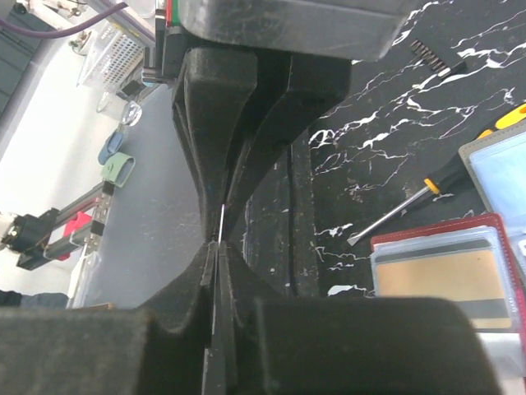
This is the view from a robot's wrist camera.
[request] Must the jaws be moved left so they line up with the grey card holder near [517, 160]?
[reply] no
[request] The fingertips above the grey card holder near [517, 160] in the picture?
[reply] No.
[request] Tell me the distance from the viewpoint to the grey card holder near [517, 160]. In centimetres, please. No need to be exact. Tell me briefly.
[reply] Depth: 26 cm.
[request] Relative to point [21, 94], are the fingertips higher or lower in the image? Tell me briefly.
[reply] The fingertips are lower in the image.
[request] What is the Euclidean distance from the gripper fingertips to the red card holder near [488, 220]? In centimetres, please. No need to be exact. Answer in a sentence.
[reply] That's about 25 cm.
